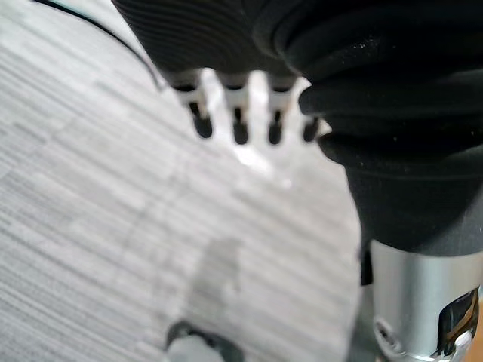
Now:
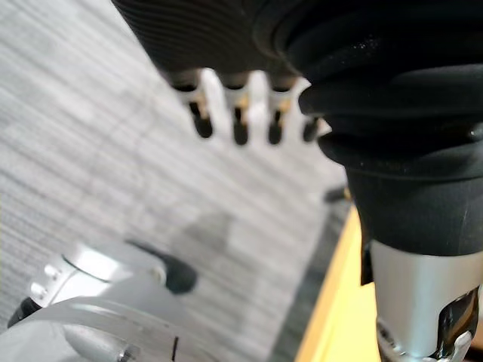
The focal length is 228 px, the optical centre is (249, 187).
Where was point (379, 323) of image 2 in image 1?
on the gripper
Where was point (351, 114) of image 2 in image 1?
on the gripper
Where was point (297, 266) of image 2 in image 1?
[341, 333]
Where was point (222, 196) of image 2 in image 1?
[260, 266]
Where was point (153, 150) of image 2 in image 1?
[196, 228]
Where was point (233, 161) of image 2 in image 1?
[267, 228]
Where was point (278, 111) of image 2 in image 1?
on the gripper
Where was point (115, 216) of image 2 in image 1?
[166, 299]
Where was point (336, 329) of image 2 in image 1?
out of view
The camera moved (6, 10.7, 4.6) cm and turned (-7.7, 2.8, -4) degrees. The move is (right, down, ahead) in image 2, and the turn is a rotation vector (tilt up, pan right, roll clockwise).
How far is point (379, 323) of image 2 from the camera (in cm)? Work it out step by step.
Match in image 1: it moves with the camera, so can't triangulate
Depth by eye: about 8.7 cm
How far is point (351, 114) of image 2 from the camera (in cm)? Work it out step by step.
Match in image 1: it moves with the camera, so can't triangulate
Depth by eye: about 6.0 cm
